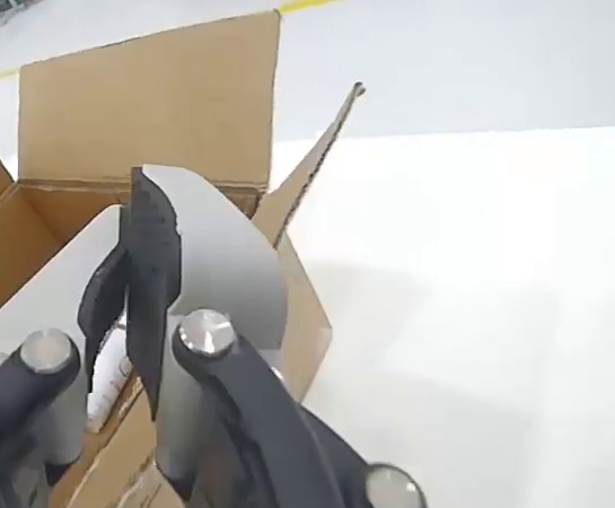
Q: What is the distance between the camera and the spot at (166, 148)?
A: 40.1 centimetres.
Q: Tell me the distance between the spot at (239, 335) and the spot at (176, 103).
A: 33.7 centimetres.
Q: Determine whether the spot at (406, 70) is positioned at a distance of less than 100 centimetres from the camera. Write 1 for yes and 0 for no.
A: 0
